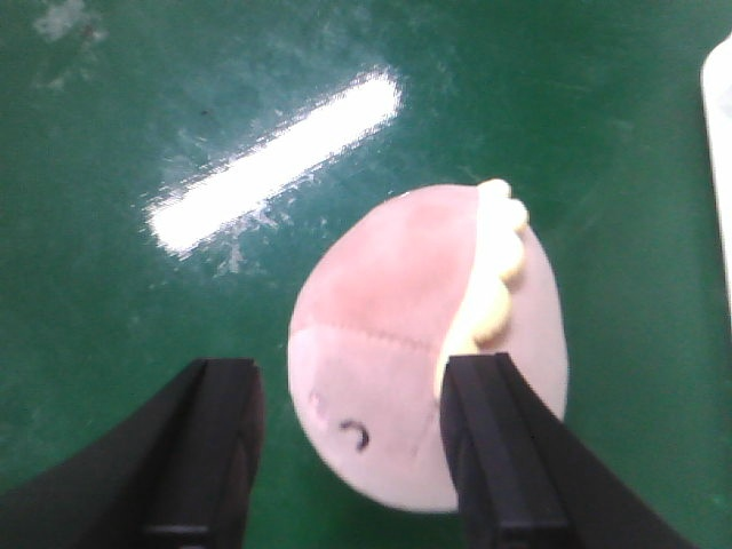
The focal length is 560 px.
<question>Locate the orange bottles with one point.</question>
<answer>I can't find the orange bottles in this picture.</answer>
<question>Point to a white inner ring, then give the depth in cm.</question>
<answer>I don't see a white inner ring.</answer>
